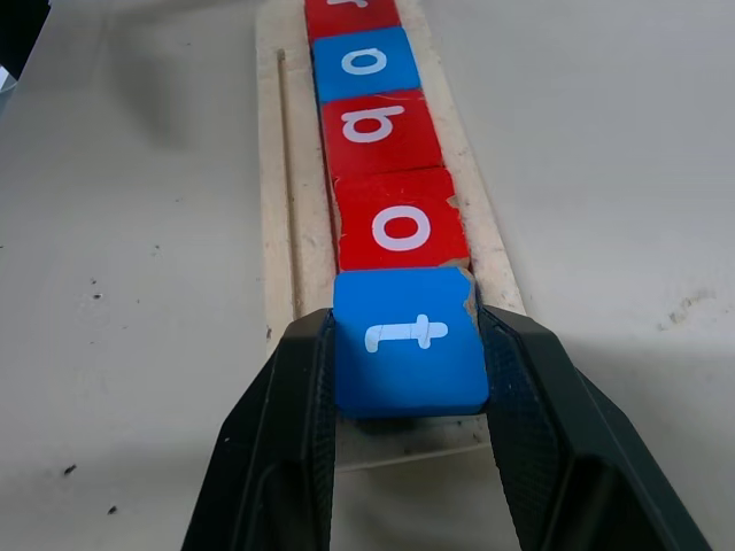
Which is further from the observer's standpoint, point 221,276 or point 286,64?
point 286,64

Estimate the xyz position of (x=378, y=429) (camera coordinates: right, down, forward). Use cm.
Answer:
(0.4, 3.2, 9.5)

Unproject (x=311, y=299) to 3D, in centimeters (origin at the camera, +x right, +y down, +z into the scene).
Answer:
(-1.2, 0.6, 11.1)

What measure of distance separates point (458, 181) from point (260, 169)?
5.8cm

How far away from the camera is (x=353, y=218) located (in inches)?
4.42

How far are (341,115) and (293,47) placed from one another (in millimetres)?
47

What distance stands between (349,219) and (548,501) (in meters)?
0.073

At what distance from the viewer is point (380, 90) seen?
13.5 centimetres

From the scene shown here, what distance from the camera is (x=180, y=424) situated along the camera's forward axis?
101mm

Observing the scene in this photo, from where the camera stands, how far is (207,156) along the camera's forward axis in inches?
5.52

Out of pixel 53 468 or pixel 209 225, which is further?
pixel 209 225

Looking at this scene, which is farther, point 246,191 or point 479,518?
point 246,191

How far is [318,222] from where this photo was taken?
0.397ft

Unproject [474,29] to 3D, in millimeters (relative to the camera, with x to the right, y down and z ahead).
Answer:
(40, -88, 160)

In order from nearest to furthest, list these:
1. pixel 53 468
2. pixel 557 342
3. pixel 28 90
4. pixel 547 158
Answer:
pixel 557 342 → pixel 53 468 → pixel 547 158 → pixel 28 90

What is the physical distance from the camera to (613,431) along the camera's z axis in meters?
0.060

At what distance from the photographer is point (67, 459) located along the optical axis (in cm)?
10.0

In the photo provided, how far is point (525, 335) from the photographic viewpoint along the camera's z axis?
7.9 centimetres

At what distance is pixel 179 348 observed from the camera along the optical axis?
110mm

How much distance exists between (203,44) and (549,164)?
0.434 ft

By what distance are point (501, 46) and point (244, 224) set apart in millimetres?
107

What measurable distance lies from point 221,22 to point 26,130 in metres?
0.080

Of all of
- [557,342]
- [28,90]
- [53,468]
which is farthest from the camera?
[28,90]
